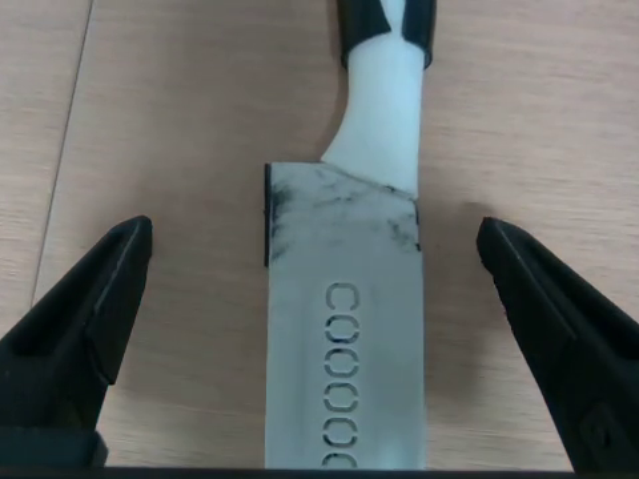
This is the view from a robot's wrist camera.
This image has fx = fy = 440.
point <322, 81> depth estimate ... 6.0 inches
distance camera to point <113, 180> ... 5.8 inches
straight-line distance point <113, 180> to point <470, 302> ... 5.0 inches
point <199, 304> z-depth ... 5.6 inches
point <470, 302> depth estimate ... 5.8 inches
point <309, 75> depth estimate ... 6.0 inches
